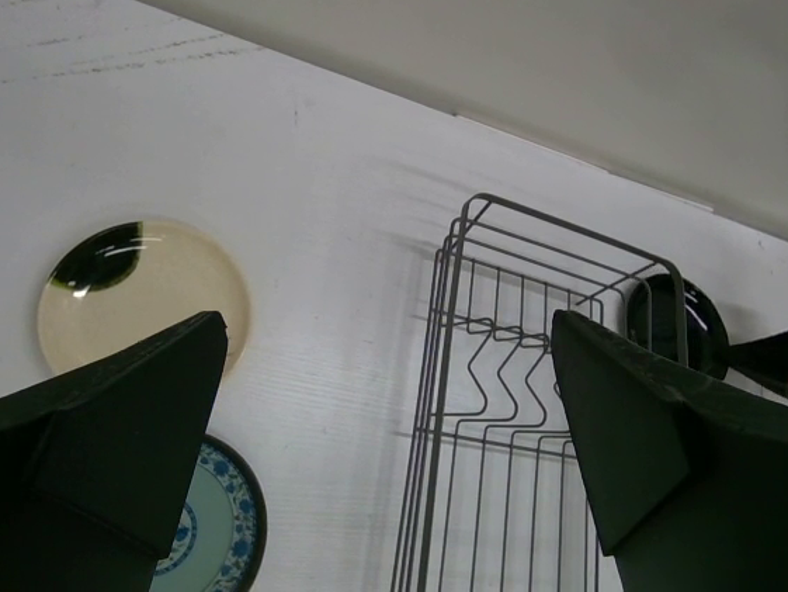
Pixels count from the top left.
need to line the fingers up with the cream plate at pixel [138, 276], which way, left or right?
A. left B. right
A. left
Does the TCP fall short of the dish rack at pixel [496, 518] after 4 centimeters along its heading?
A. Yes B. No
A. Yes
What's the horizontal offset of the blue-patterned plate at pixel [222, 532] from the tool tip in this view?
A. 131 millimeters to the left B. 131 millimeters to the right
A. 131 millimeters to the left
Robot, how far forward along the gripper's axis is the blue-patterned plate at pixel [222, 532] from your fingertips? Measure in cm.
1.9 centimeters
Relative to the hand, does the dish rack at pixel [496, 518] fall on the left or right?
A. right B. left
A. right
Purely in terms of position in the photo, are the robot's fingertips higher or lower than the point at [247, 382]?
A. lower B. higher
B. higher
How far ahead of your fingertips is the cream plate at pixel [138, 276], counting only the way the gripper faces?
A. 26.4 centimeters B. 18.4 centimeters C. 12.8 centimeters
B. 18.4 centimeters
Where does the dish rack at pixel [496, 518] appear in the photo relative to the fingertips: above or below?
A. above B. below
B. below
